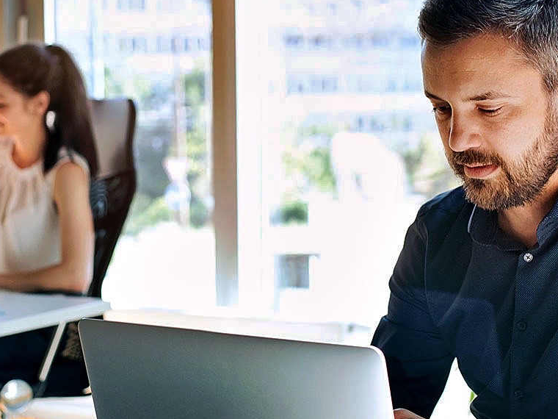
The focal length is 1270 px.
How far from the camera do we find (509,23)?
1.57 meters

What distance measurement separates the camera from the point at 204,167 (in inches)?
178

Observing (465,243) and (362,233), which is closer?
(465,243)

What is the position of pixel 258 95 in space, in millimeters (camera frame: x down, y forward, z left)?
(-392, 4427, 71)

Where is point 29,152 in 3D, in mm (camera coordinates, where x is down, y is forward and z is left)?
(-158, 3611, 700)

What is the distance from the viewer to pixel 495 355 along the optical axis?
169 cm

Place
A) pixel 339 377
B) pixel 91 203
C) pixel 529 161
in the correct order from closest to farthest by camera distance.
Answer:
1. pixel 339 377
2. pixel 529 161
3. pixel 91 203

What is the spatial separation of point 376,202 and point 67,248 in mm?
1126

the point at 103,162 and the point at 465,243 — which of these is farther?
the point at 103,162

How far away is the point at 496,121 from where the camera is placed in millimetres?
1599

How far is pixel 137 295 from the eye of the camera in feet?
15.5

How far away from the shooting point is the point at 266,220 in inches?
175

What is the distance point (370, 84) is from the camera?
4157 mm

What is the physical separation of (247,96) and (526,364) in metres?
2.86

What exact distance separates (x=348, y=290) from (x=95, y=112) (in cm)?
111

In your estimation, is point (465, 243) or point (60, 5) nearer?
point (465, 243)

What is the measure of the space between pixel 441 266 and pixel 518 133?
280mm

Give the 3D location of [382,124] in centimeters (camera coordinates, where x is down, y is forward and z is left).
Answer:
(-27, 413, -33)

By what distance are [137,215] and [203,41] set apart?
0.68 meters

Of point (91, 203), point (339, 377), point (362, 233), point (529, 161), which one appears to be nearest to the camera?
point (339, 377)

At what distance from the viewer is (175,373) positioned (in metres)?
1.11

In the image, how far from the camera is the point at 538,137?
1608 mm

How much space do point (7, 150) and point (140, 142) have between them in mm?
1015
